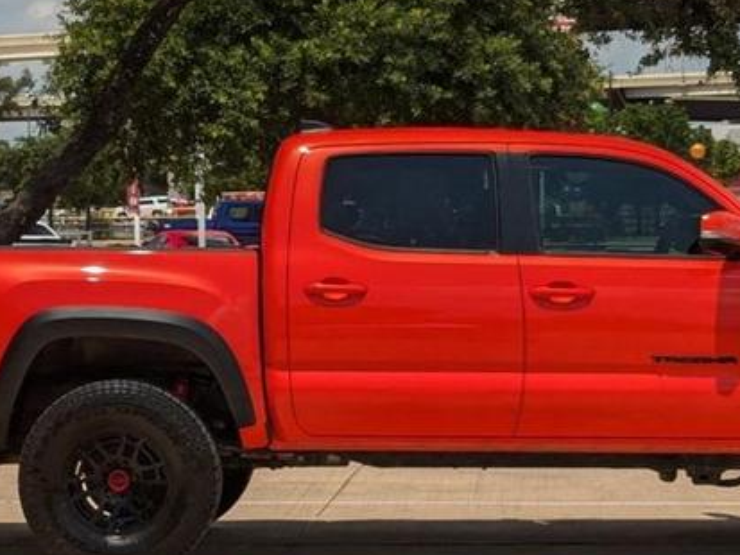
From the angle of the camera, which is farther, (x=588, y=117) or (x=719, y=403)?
(x=588, y=117)

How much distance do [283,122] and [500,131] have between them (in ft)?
88.5

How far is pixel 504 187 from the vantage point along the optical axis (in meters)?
8.45

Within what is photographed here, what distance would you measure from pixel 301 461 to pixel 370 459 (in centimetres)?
34

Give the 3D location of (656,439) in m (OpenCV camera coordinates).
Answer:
(1.33, 0.75, 8.25)

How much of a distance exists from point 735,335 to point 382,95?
27378 mm

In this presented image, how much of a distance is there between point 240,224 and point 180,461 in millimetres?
30732

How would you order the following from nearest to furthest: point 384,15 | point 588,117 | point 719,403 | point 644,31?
point 719,403
point 644,31
point 384,15
point 588,117

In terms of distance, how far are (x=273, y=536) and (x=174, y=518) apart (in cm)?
145

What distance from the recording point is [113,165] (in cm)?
3742

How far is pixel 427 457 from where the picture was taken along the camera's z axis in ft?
27.5

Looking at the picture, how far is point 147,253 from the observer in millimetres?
8519

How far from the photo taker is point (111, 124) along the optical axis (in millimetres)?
15873

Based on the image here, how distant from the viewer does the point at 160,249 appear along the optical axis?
342 inches

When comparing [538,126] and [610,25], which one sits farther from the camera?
[538,126]

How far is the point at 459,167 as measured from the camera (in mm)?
8514

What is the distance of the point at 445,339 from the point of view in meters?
8.26

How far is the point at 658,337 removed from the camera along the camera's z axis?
323 inches

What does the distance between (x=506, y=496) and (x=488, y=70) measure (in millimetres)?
24144

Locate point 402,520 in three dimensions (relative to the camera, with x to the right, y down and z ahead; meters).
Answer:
(0.19, 1.40, 10.23)

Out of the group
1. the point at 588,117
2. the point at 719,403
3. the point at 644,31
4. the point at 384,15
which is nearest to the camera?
the point at 719,403

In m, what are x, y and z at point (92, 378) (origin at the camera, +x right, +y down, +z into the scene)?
(-1.35, 0.49, 8.74)
